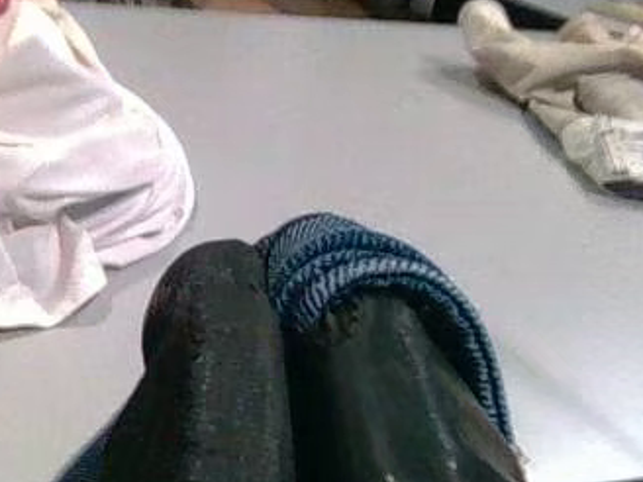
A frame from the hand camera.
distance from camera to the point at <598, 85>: 0.692 m
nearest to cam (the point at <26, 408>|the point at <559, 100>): the point at <26, 408>
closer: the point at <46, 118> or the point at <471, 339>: the point at <471, 339>
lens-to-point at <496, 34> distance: 0.745 m
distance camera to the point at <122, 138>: 0.364 m
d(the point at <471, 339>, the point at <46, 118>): 0.297 m
